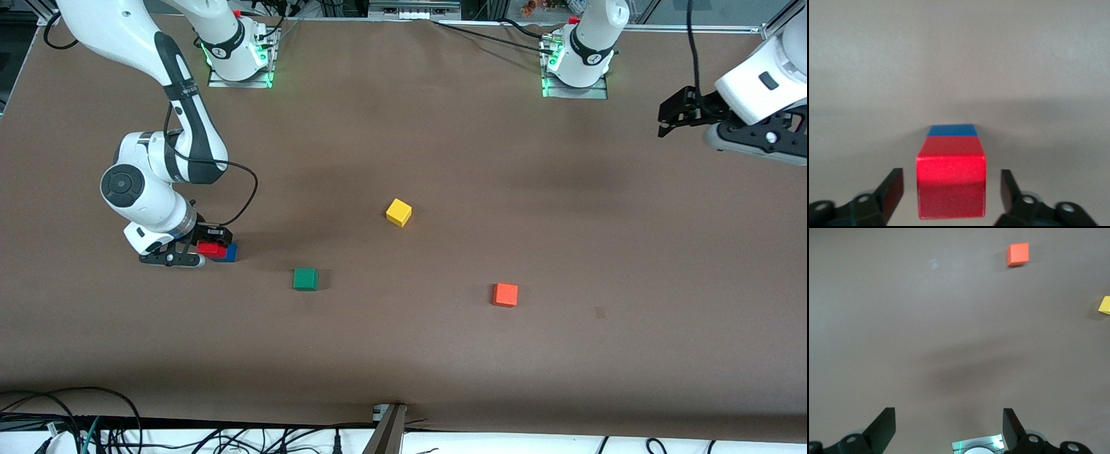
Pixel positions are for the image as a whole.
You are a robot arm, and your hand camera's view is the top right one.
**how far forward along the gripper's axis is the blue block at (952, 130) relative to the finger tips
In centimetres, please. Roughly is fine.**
Still 4 centimetres.

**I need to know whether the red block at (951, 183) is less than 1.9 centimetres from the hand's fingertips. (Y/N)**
N

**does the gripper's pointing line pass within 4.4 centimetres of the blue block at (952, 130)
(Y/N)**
Y

